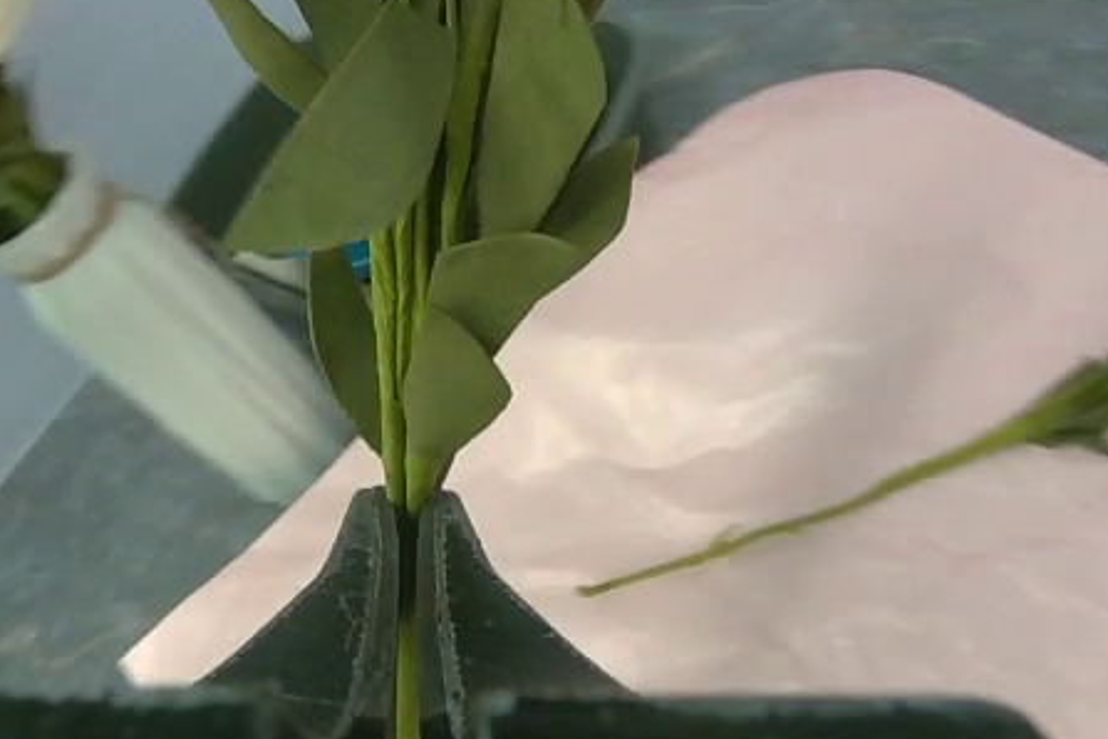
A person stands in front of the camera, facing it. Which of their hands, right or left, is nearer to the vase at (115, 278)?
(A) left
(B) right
(B) right
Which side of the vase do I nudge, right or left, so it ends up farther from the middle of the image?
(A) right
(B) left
(A) right
